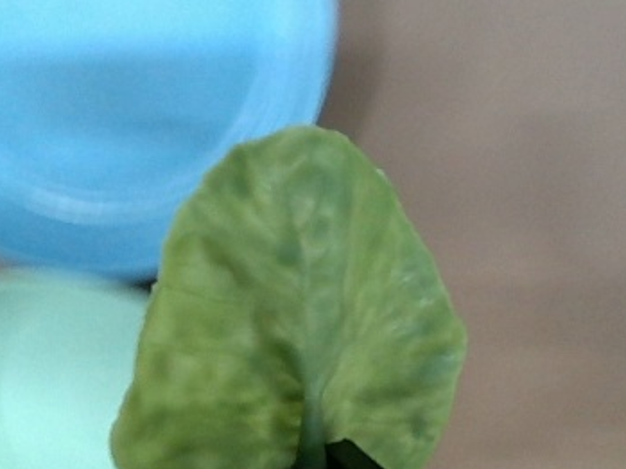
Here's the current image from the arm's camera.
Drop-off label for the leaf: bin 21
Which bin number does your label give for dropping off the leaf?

The label says the leaf goes in bin 21.

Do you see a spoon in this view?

No, there is no spoon in view.

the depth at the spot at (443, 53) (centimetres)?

24.0 centimeters

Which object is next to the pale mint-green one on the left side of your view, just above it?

The blue dish

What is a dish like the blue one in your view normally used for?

It is normally used for holding or serving food.

